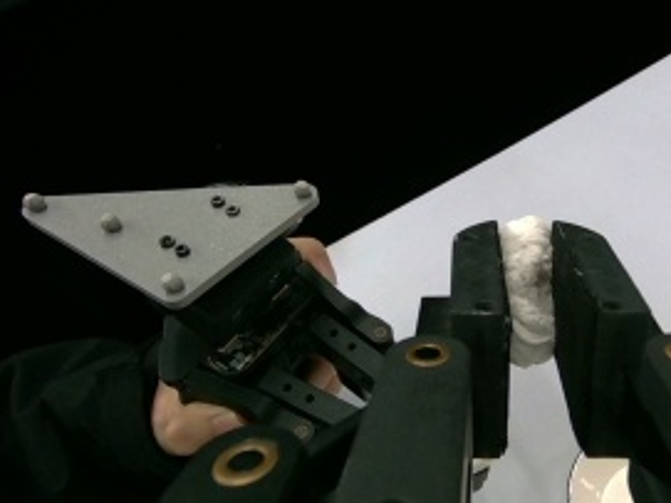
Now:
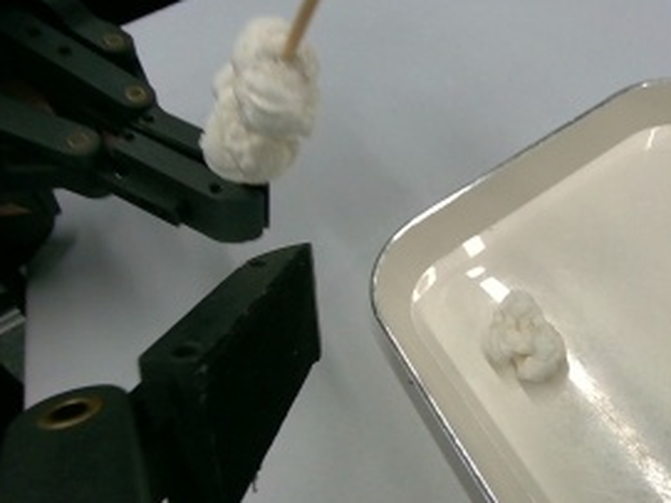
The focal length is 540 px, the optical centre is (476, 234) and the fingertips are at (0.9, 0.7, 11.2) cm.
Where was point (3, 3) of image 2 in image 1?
[316, 310]
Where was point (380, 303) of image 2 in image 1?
out of view
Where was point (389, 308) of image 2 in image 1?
out of view
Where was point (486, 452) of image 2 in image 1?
out of view
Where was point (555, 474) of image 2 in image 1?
out of view
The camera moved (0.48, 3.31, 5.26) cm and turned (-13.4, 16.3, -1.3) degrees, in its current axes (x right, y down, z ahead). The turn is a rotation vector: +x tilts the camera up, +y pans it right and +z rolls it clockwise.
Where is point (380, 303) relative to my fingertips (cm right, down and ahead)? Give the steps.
Same point in image 1: out of view, so can't triangulate
Estimated depth ≈ 17.1 cm
Right of the camera = (x - centre x) × depth / focal length = (380 - 476) × 17.1 / 540 = -3.0 cm
Down from the camera = (y - centre y) × depth / focal length = (303 - 234) × 17.1 / 540 = 2.2 cm
Offset = (right, down, depth) - fingertips = (-3.0, 2.2, 17.1) - (0.9, 0.7, 11.2) = (-3.9, 1.5, 5.9) cm
Would the fingertips close on that exact spot? no
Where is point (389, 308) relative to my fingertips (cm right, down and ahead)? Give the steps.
Same point in image 1: out of view, so can't triangulate
Estimated depth ≈ 17.4 cm
Right of the camera = (x - centre x) × depth / focal length = (389 - 476) × 17.4 / 540 = -2.8 cm
Down from the camera = (y - centre y) × depth / focal length = (308 - 234) × 17.4 / 540 = 2.4 cm
Offset = (right, down, depth) - fingertips = (-2.8, 2.4, 17.4) - (0.9, 0.7, 11.2) = (-3.7, 1.7, 6.2) cm
Would the fingertips close on that exact spot? no
